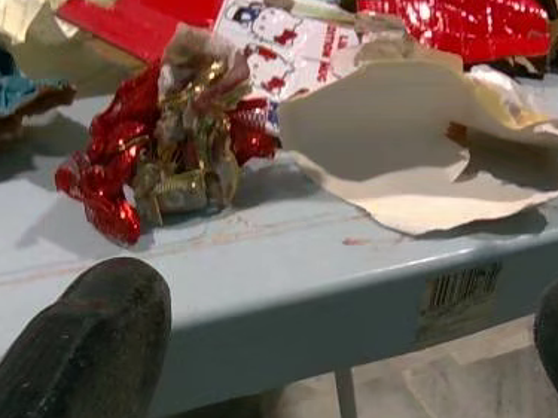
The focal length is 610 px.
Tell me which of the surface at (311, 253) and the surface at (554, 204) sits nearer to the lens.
surface at (311, 253)
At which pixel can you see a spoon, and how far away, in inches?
spoon not visible
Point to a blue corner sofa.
not in the image
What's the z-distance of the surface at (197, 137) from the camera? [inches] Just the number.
8.2
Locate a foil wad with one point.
(167, 134)
